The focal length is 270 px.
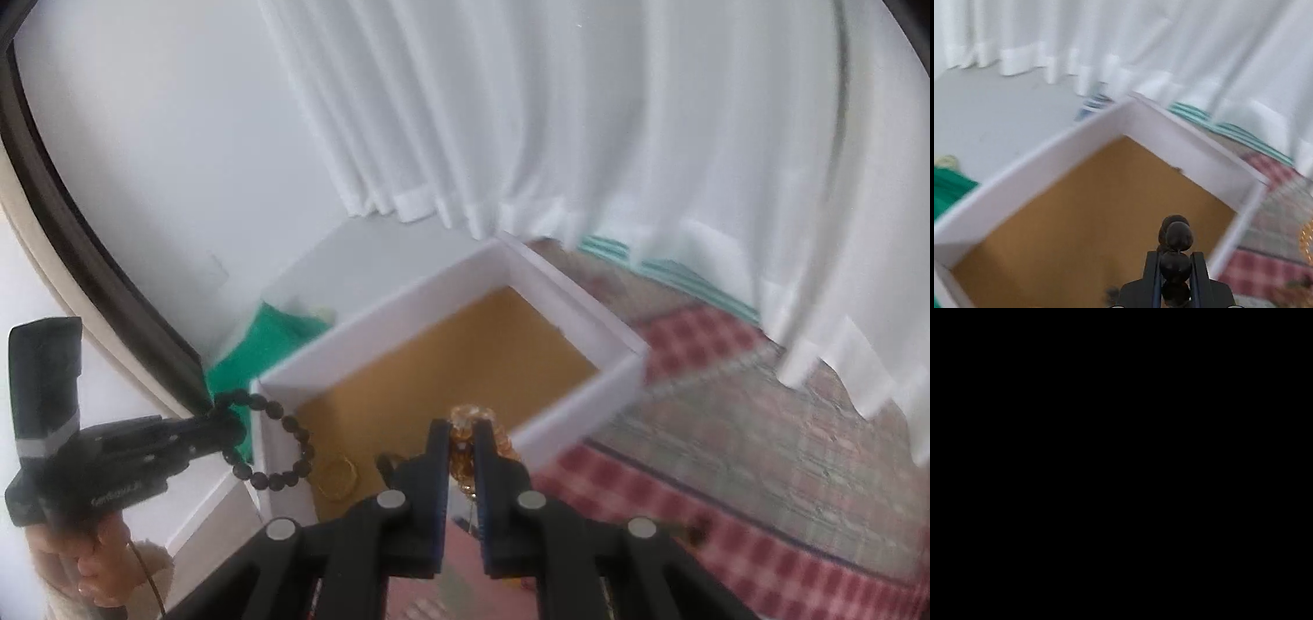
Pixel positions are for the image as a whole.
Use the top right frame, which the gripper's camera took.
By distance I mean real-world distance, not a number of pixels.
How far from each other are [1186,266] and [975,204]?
0.33 metres

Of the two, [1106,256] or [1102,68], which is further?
[1102,68]

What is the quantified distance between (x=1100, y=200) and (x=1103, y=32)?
0.39 metres

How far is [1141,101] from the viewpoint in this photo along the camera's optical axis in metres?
0.53

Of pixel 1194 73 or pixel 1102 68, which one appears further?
pixel 1102 68

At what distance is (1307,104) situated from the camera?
1.737 feet

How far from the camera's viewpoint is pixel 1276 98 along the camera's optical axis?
0.59m

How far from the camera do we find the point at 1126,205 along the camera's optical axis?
1.544 feet

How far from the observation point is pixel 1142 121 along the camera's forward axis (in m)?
0.55

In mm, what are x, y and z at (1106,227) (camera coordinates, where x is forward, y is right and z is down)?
(435, -29, 119)

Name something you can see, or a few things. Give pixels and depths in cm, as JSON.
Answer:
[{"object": "white box", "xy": [1096, 128], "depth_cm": 49.7}]

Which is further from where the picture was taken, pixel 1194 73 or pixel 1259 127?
pixel 1259 127

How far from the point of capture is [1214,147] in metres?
0.46

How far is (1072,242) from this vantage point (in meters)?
0.41

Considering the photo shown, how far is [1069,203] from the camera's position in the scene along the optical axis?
0.46m

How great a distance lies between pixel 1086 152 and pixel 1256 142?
0.43 m

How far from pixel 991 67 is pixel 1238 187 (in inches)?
31.06

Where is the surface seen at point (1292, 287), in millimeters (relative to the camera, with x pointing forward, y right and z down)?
(377, 297, 235)
